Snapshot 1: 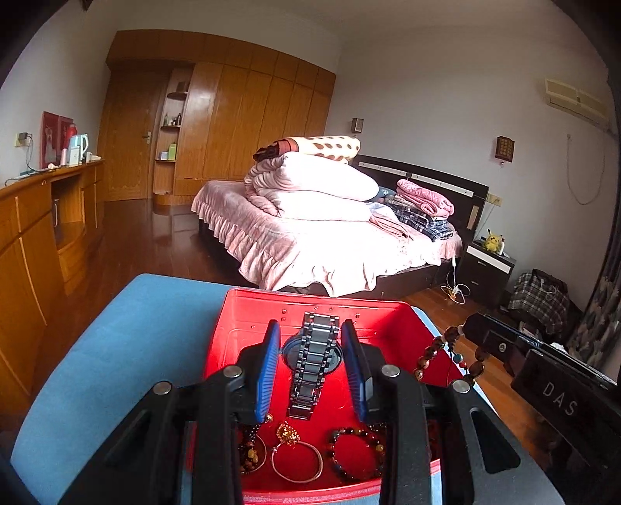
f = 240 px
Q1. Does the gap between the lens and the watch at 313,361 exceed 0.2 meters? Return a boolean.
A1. False

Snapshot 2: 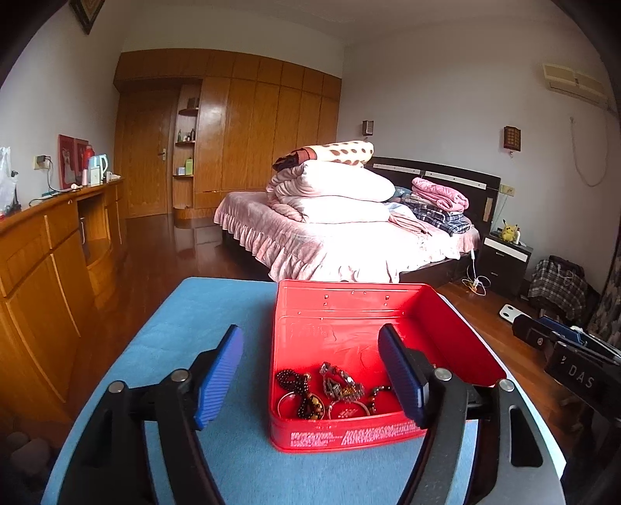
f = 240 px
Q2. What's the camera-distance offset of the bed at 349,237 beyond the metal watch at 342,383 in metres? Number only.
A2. 0.84

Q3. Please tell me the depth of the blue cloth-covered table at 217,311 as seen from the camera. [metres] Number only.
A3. 0.36

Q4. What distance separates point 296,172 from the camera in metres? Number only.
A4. 1.13

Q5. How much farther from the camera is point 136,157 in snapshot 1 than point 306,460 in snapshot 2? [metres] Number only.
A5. 2.34

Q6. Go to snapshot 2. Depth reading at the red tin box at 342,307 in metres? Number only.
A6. 0.37

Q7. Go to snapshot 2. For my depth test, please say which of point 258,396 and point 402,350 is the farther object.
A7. point 258,396

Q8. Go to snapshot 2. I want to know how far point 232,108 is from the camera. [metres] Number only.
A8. 2.65

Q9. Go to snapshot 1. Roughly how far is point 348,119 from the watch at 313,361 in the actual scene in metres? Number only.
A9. 3.83

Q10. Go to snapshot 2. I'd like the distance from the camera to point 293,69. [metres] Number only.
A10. 2.78

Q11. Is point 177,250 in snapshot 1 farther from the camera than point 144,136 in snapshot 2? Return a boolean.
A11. False

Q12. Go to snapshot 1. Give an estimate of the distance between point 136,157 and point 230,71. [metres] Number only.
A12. 1.80

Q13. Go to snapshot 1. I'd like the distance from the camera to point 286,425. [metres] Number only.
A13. 0.19

